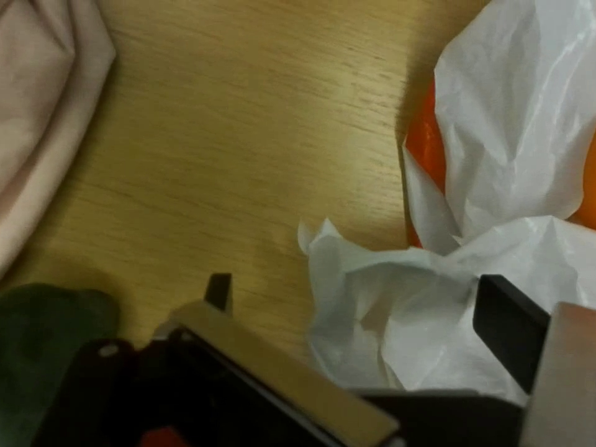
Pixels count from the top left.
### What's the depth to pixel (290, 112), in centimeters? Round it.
22 centimeters.

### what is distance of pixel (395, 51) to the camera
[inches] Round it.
9 inches.

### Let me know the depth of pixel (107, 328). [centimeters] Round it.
20 centimeters.

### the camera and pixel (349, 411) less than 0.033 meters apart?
Nope.

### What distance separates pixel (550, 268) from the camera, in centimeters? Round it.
17 centimeters.

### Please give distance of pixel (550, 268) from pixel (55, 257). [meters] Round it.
0.21 meters.

